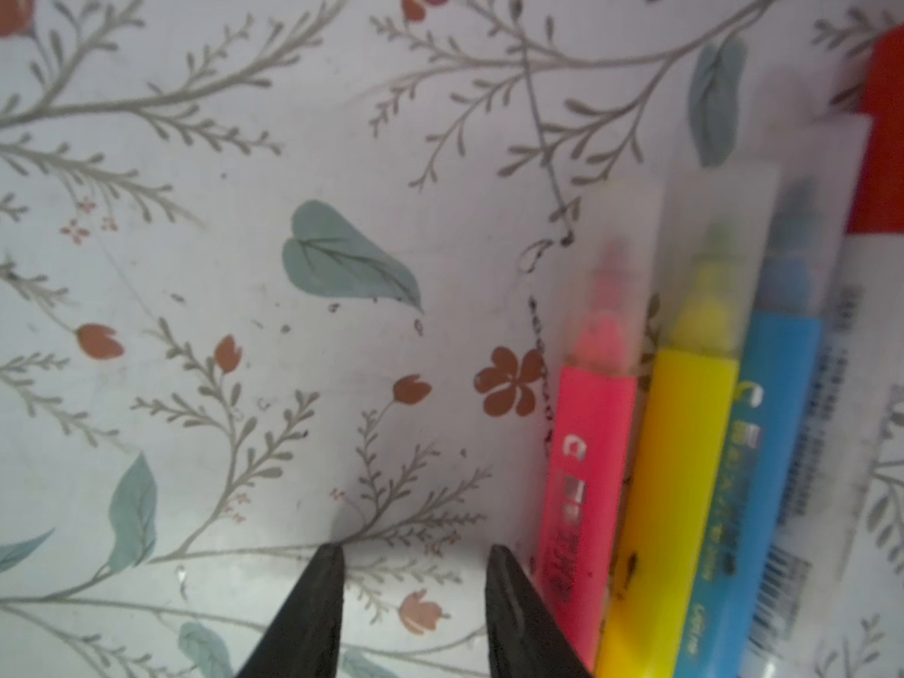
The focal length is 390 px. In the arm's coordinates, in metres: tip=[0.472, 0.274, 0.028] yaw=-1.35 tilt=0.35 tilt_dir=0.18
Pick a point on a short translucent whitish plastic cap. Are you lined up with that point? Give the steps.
Short translucent whitish plastic cap: at (792, 295)
Where the gripper would land: (410, 556)
Gap right in the picture ≈ 0.077 m
Gap up in the picture ≈ 0.062 m
Picture right, in the arm's axes = (cos(yaw), sin(yaw)) = (cos(-1.35), sin(-1.35)) = (0.219, -0.976)
Picture up, in the arm's axes = (-sin(yaw), cos(yaw)) = (0.976, 0.219)
Move = gap right × picture right + gap up × picture up = 0.077 × (0.219, -0.976) + 0.062 × (0.976, 0.219) = (0.077, -0.062) m
Target = tip + move = (0.472, 0.274) + (0.077, -0.062) = (0.549, 0.212) m
Distance to move = √(0.077² + (-0.062)²) = 0.099 m
Lined up (within 0.02 m)? 0.099 ≥ 0.02, so no
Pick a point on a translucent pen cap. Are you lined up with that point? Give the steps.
Translucent pen cap: at (722, 201)
Where the gripper would land: (410, 556)
Gap right in the picture ≈ 0.068 m
Gap up in the picture ≈ 0.080 m
Picture right, in the arm's axes = (cos(yaw), sin(yaw)) = (cos(-1.35), sin(-1.35)) = (0.219, -0.976)
Picture up, in the arm's axes = (-sin(yaw), cos(yaw)) = (0.976, 0.219)
Move = gap right × picture right + gap up × picture up = 0.068 × (0.219, -0.976) + 0.080 × (0.976, 0.219) = (0.093, -0.049) m
Target = tip + move = (0.472, 0.274) + (0.093, -0.049) = (0.565, 0.225) m
Distance to move = √(0.093² + (-0.049)²) = 0.105 m
Lined up (within 0.02 m)? 0.105 ≥ 0.02, so no
